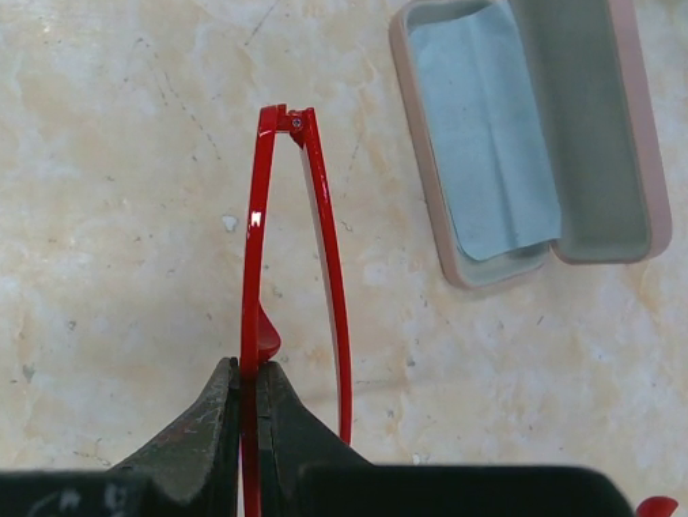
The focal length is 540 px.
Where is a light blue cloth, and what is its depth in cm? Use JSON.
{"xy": [471, 61], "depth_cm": 30.6}
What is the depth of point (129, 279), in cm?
25.4
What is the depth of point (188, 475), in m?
0.071
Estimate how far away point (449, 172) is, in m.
0.309
